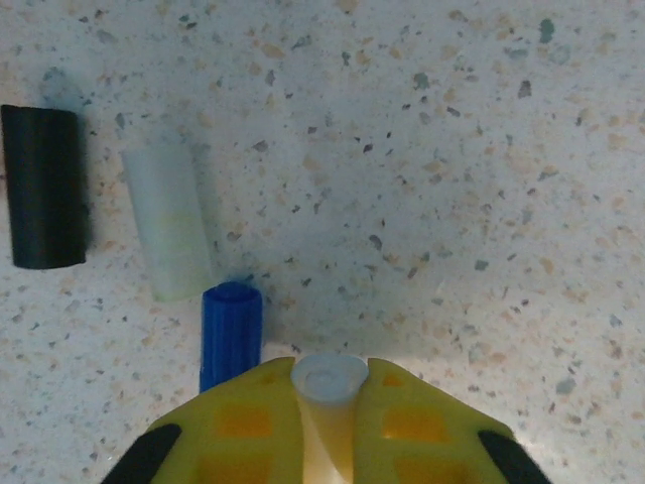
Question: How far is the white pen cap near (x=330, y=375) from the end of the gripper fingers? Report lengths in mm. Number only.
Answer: 12

